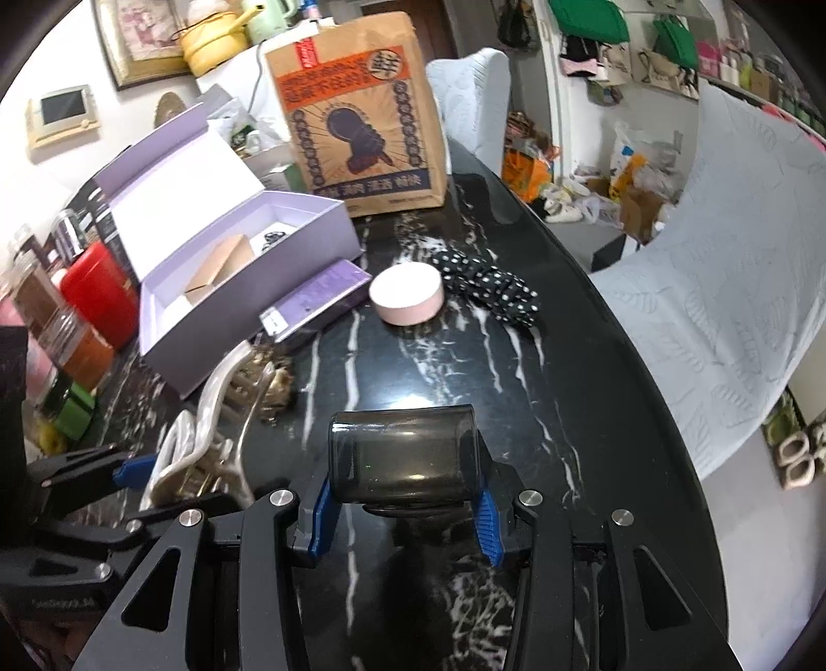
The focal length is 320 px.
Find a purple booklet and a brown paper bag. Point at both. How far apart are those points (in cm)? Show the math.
Purple booklet: at (339, 287), depth ≈ 24.3 cm
Brown paper bag: at (354, 89), depth ≈ 23.4 cm
Offset in the image plane ≈ 21.1 cm
Depth offset = 24.3 − 23.4 = 0.9 cm
Straight-line distance = √(offset in the image plane² + depth offset²) = √(21.1² + 0.9²) = 21.1 cm
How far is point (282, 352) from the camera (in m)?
0.224
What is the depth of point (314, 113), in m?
0.257
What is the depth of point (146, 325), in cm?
23.9
